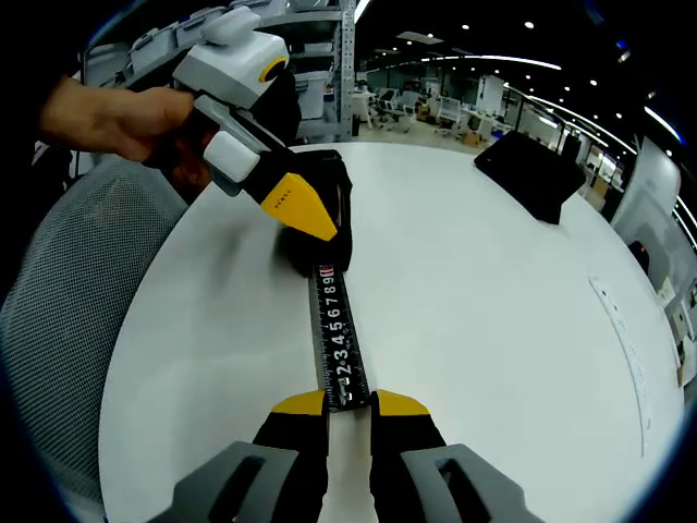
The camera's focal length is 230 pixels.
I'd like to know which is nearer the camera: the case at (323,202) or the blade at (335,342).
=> The blade
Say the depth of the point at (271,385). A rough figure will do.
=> 0.13m
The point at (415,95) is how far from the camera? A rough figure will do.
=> 2.79m
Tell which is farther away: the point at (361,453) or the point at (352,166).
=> The point at (352,166)
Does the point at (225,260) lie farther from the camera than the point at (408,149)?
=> No
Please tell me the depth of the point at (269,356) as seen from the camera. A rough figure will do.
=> 0.14m
